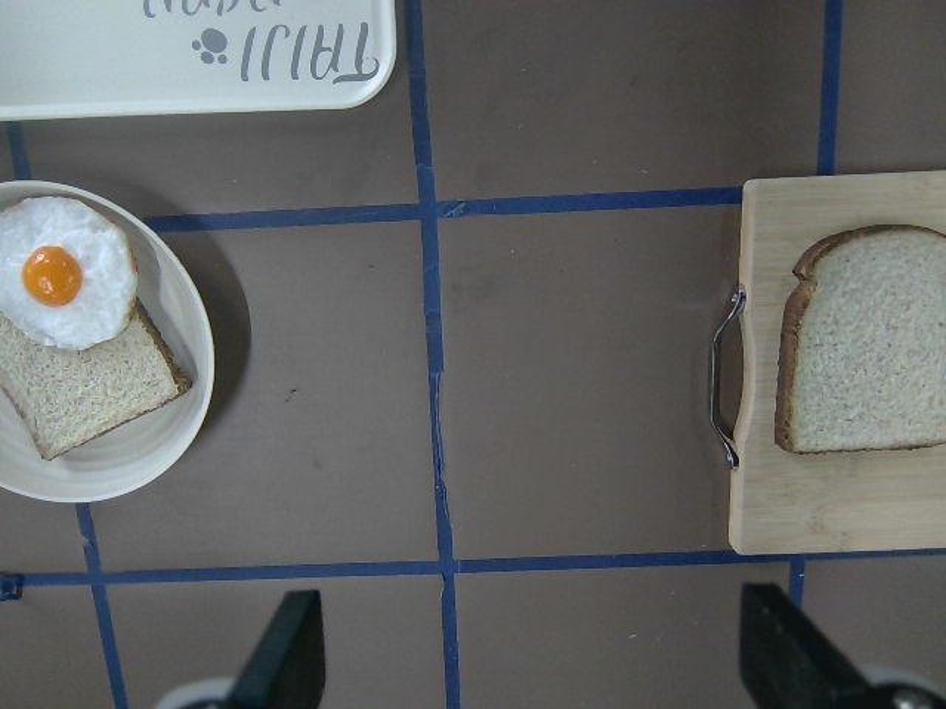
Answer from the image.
To set a block down between the bread seen at (862, 353) and the egg seen at (67, 262) in the image, which side of the bread seen at (862, 353) should it go on, left or right?
a. right
b. left
b
If the image were cropped to keep only x >= width / 2, would the egg seen at (67, 262) be cut out?
a. yes
b. no
a
